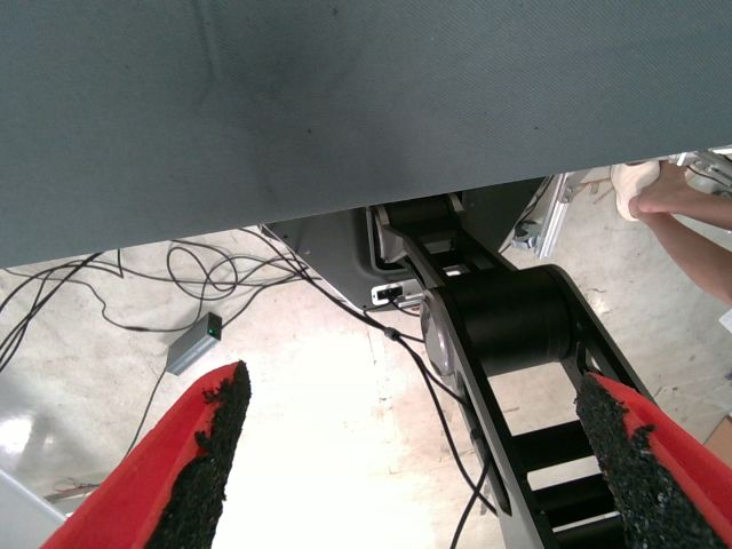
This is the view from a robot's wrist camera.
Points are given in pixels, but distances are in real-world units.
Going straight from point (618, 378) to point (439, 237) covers forty-two centimetres.
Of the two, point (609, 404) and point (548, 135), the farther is point (548, 135).
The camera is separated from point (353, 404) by one hundred seventy-seven centimetres.
